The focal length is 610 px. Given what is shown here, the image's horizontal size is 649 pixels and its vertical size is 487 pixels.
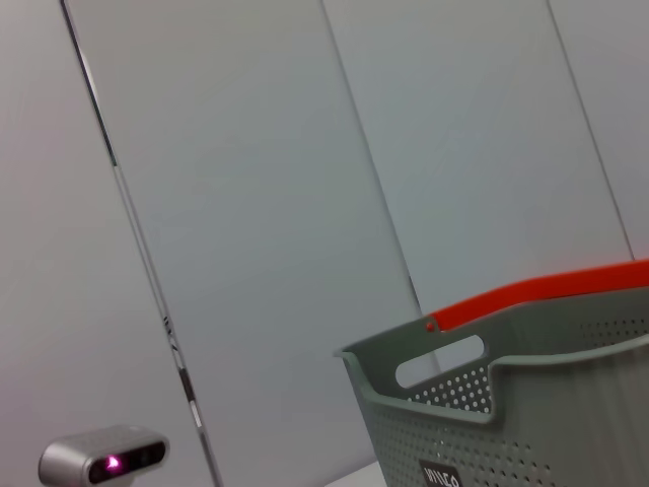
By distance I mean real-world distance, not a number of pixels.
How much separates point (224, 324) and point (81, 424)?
0.213 metres

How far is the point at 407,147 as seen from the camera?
0.863 meters

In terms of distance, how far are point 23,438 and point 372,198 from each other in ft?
1.855

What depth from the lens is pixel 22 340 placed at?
30.08 inches

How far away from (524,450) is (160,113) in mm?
673

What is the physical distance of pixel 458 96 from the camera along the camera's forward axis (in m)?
0.749

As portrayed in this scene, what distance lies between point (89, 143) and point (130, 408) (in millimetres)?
350

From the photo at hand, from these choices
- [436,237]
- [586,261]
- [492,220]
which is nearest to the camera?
[586,261]

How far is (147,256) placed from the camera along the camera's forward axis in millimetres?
823

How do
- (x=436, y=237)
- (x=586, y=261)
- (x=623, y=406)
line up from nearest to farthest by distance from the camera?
(x=623, y=406) → (x=586, y=261) → (x=436, y=237)

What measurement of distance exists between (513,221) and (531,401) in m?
0.409

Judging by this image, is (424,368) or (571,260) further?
(424,368)

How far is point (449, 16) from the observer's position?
28.82 inches

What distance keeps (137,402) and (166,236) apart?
0.717 feet

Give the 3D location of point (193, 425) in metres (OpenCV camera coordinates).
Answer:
(-0.181, 0.238, 0.815)

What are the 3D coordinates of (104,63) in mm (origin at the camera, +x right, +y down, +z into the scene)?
(-303, -245, 834)

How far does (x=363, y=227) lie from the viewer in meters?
0.928

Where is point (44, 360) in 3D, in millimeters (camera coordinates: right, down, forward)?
(-355, 143, 769)

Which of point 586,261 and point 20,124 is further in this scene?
point 20,124

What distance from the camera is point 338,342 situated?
892mm

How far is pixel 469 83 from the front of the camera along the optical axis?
0.730 m

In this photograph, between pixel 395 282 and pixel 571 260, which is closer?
pixel 571 260

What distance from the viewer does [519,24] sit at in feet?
2.113
